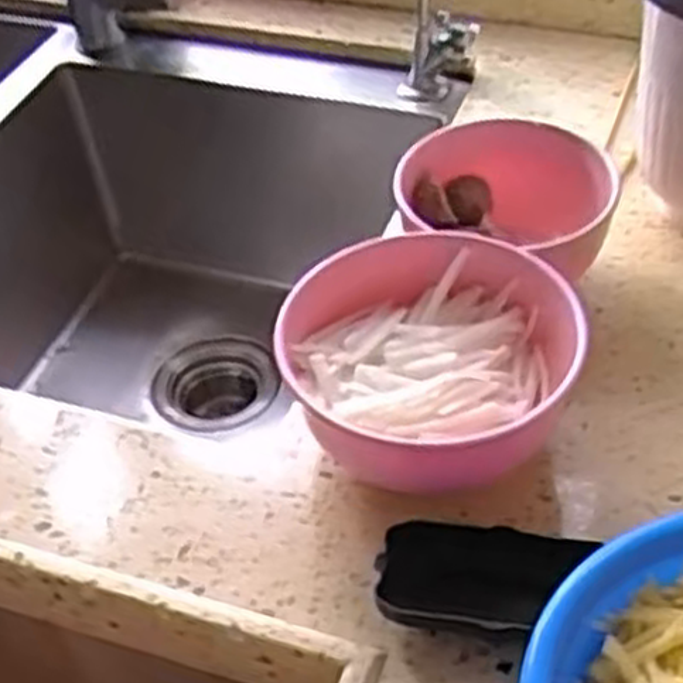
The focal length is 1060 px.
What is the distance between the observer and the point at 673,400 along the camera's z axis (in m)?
0.587

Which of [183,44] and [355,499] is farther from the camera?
[183,44]

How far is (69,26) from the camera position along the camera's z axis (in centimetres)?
97.1

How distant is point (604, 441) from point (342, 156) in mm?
415

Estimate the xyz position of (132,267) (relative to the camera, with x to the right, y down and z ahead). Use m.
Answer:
(-0.206, -0.071, 1.069)

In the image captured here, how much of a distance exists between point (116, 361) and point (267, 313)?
0.148 m

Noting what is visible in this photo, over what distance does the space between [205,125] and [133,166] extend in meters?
0.096

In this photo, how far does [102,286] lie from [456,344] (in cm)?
60.9

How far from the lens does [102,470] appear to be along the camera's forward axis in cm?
58.3

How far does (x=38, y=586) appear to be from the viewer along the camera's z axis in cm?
53.7

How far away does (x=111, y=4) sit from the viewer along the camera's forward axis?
928 mm

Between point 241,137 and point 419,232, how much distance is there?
38.5cm

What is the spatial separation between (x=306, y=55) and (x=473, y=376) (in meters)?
0.461

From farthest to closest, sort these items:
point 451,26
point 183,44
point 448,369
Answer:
point 183,44 > point 451,26 > point 448,369

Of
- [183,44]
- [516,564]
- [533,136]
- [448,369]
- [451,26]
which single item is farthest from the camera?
[183,44]

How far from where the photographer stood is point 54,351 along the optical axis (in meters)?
0.995

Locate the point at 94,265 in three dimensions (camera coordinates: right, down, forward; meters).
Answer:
(-0.246, -0.074, 1.081)

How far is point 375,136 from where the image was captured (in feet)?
2.869

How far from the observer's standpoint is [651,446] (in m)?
0.564

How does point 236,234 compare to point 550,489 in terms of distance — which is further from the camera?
point 236,234

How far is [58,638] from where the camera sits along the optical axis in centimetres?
65.3

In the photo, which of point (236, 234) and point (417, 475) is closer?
point (417, 475)

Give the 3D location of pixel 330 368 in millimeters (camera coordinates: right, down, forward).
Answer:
(-6, 14, 541)
